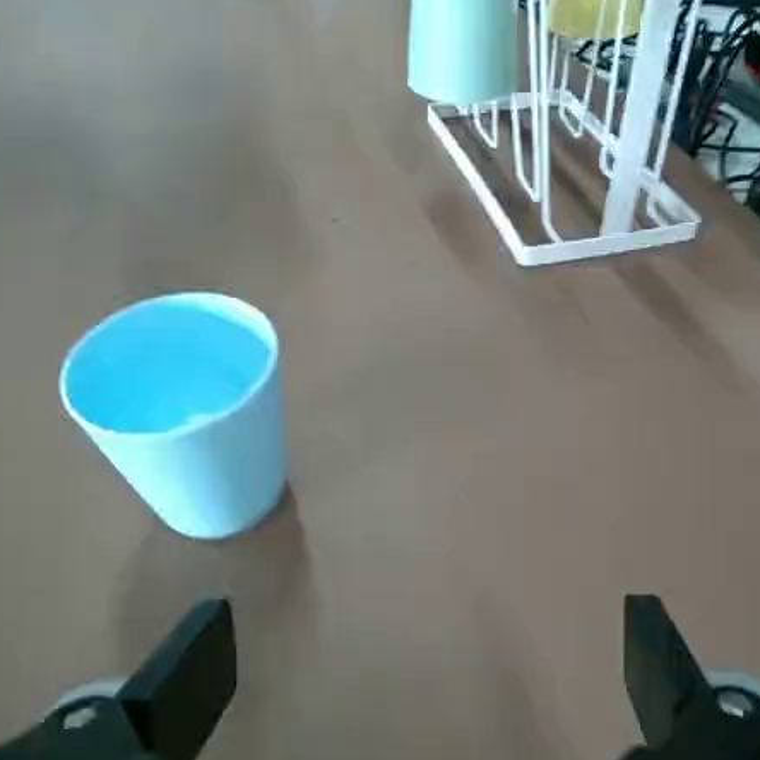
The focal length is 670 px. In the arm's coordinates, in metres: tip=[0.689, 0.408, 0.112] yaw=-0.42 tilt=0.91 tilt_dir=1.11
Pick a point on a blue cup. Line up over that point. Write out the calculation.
Blue cup: at (195, 452)
Where the gripper would land: (431, 742)
Offset right in the image ≈ -0.089 m
Offset up in the image ≈ 0.077 m
Image right, in the arm's axes = (cos(yaw), sin(yaw)) = (cos(-0.42), sin(-0.42)) = (0.913, -0.408)
Image up, in the arm's axes = (-sin(yaw), cos(yaw)) = (0.408, 0.913)
Move = offset right × image right + offset up × image up = -0.089 × (0.913, -0.408) + 0.077 × (0.408, 0.913) = (-0.050, 0.107) m
Goal = tip + move = (0.689, 0.408) + (-0.050, 0.107) = (0.639, 0.515) m
Length of the move = √((-0.050)² + 0.107²) = 0.118 m
Lined up before moving (within 0.02 m)? 0.118 ≥ 0.02, so no
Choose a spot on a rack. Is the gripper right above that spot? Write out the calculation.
Rack: at (606, 247)
Where the gripper would land: (431, 742)
Offset right in the image ≈ 0.103 m
Offset up in the image ≈ 0.296 m
Image right, in the arm's axes = (cos(yaw), sin(yaw)) = (cos(-0.42), sin(-0.42)) = (0.913, -0.408)
Image up, in the arm's axes = (-sin(yaw), cos(yaw)) = (0.408, 0.913)
Move = offset right × image right + offset up × image up = 0.103 × (0.913, -0.408) + 0.296 × (0.408, 0.913) = (0.215, 0.228) m
Goal = tip + move = (0.689, 0.408) + (0.215, 0.228) = (0.904, 0.636) m
Length of the move = √(0.215² + 0.228²) = 0.313 m
Lined up (within 0.02 m)? 0.313 ≥ 0.02, so no
